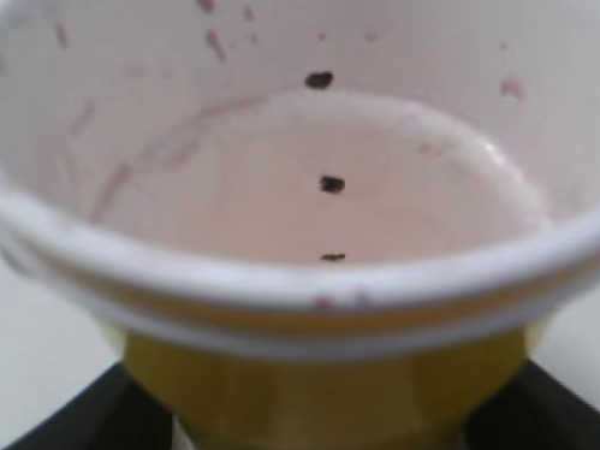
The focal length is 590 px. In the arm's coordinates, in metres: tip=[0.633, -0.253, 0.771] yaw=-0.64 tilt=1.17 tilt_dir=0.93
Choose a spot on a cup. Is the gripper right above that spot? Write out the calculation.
Cup: pixel (324, 205)
Going straight down, the gripper lands at: (322, 403)
Error right in the picture ≈ 0.000 m
Error up in the picture ≈ 0.016 m
Picture right, in the arm's axes = (cos(yaw), sin(yaw)) = (cos(-0.64), sin(-0.64)) = (0.802, -0.597)
Picture up, in the arm's axes = (-sin(yaw), cos(yaw)) = (0.597, 0.802)
Move = error right · picture right + error up · picture up = 0.000 · (0.802, -0.597) + 0.016 · (0.597, 0.802) = (0.010, 0.013) m
Target = tip + move = (0.633, -0.253) + (0.010, 0.013) = (0.643, -0.240) m
Distance to move = √(0.010² + 0.013²) = 0.016 m
Lined up (within 0.02 m)? 0.016 < 0.02, so yes
